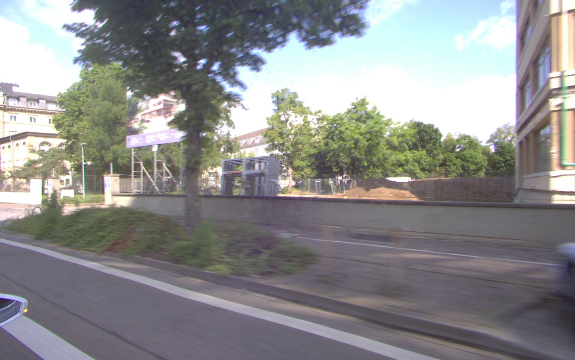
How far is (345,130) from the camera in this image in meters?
39.9

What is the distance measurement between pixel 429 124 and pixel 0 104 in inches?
3412

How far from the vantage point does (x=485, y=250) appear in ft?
21.9

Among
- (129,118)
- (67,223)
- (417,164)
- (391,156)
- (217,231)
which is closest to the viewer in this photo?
(217,231)

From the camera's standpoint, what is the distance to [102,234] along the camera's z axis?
7803 millimetres

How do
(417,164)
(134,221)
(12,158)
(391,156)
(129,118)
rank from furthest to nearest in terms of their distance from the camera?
(417,164), (391,156), (12,158), (129,118), (134,221)

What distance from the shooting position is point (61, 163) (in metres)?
33.7

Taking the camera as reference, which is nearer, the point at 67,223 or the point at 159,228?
the point at 159,228

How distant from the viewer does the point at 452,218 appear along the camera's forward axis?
24.5 feet

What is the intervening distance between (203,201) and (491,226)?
9.93 metres

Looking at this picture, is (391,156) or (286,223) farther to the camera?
(391,156)

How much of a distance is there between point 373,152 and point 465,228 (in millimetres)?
28298

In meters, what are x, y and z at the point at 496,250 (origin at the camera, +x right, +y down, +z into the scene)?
(4.69, 1.40, 6.62)

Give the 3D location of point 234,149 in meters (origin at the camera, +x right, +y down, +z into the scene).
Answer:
(-6.19, -4.03, 34.40)

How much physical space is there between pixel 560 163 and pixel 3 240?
2118cm

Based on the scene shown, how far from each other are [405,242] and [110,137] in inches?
1271

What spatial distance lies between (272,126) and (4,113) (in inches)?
2190

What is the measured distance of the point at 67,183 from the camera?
133 ft

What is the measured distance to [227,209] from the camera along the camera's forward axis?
457 inches

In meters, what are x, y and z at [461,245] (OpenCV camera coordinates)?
(4.21, 1.40, 7.12)

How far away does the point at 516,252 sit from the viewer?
641cm

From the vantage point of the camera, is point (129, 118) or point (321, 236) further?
point (129, 118)

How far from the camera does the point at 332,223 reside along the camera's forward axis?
9201 mm
